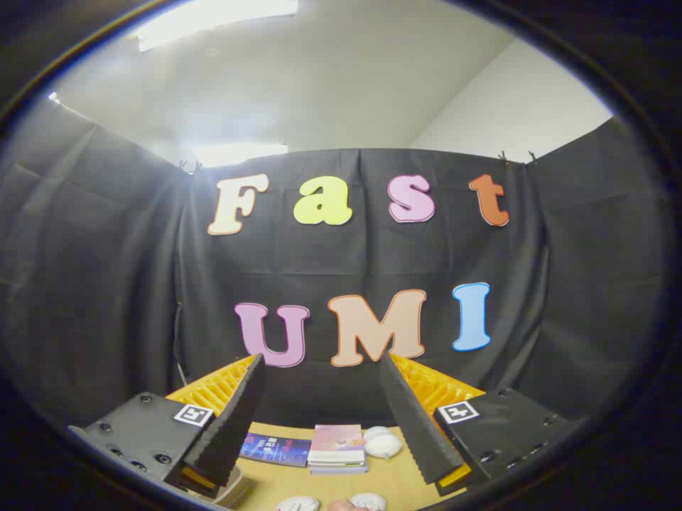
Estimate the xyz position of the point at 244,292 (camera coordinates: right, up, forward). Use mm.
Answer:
(-411, -180, 918)

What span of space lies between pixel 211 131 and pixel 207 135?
0.322 feet

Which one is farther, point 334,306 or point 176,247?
point 176,247

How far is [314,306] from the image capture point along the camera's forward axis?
0.870 metres

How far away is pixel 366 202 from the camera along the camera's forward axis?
3.277 ft

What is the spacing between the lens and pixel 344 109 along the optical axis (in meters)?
1.894

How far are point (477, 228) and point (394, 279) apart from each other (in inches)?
18.63

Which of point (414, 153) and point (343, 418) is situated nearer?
point (343, 418)

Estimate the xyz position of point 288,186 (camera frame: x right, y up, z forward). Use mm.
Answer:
(-249, 383, 1052)

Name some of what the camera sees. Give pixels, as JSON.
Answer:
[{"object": "blue book", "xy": [275, 449]}]

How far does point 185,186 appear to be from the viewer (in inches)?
41.89

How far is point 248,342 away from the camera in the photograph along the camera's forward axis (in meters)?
0.860

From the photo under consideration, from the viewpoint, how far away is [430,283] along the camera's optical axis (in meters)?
0.865

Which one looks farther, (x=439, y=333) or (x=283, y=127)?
(x=283, y=127)

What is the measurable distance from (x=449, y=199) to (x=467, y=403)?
1.084m

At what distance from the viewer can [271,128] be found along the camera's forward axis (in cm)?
211.2

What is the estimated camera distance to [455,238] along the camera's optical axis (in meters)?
0.911

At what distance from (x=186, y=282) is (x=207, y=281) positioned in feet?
0.431
